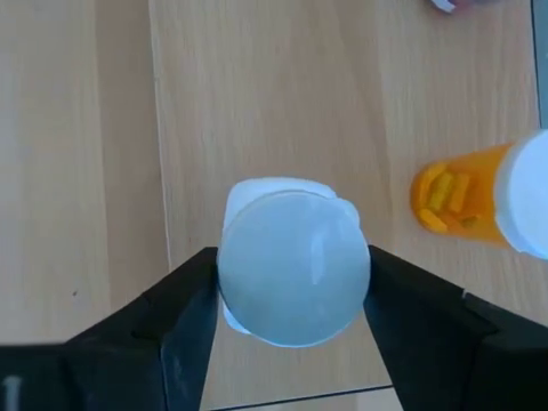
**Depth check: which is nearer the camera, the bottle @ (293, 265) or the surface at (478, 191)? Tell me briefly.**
The bottle @ (293, 265) sits closer.

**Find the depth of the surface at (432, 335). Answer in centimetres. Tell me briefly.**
I'd say 7 cm.

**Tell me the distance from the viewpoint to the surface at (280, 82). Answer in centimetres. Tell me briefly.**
It's about 18 cm away.

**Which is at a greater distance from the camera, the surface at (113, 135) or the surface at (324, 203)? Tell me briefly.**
The surface at (113, 135) is further away.

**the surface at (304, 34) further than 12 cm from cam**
yes

